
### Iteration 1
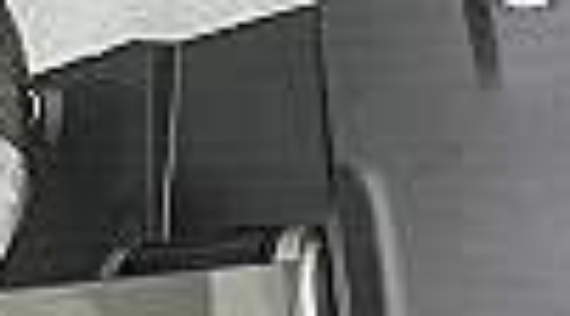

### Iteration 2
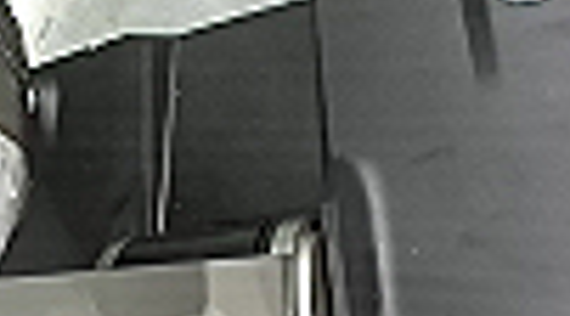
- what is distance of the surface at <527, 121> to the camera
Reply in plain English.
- That's 40.8 centimetres.
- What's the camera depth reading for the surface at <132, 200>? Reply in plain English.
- The depth is 52.6 centimetres.
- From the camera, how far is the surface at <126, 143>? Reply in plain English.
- 54.0 centimetres, roughly.
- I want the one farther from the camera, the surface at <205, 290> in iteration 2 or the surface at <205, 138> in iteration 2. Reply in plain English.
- The more distant is the surface at <205, 138> in iteration 2.
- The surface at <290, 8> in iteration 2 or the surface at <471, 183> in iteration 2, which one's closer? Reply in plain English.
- The surface at <471, 183> in iteration 2, it seems.
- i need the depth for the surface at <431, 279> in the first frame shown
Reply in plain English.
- Approximately 39.7 centimetres.
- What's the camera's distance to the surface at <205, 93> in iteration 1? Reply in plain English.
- It's about 54.6 centimetres away.
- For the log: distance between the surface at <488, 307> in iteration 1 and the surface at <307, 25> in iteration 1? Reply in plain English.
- Approximately 29.9 centimetres.
